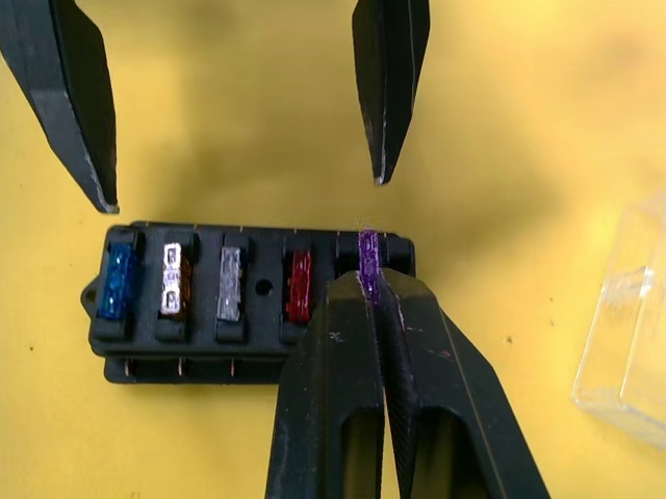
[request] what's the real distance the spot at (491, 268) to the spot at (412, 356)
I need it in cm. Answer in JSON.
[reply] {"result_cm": 10.1}
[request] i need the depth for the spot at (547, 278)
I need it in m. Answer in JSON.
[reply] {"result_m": 0.156}
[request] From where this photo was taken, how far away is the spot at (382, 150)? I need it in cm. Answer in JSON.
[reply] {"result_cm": 11.2}
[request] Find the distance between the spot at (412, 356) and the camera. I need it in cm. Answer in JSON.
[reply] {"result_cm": 6.5}
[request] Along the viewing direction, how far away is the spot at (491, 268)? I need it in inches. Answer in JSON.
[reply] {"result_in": 6.1}
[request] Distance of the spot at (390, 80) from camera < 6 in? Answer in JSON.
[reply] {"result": true}
